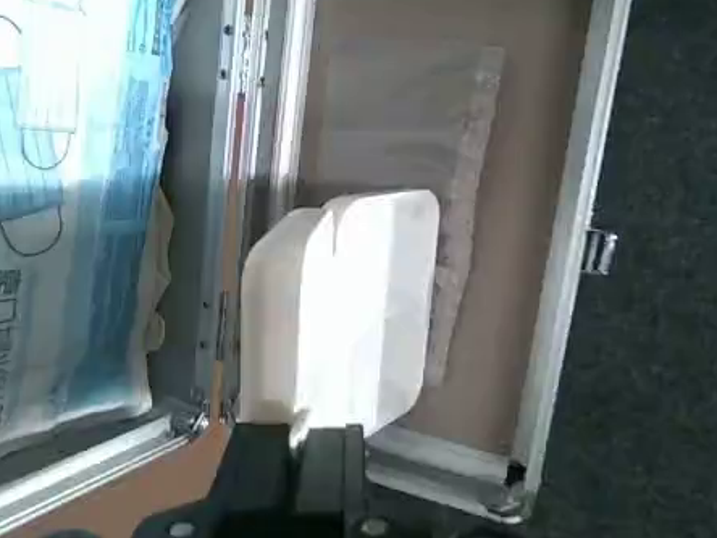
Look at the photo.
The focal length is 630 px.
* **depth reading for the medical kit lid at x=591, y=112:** 24 cm
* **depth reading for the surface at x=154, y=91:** 27 cm
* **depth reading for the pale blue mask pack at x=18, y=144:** 23 cm
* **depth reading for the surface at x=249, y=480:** 12 cm
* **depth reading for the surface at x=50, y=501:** 25 cm
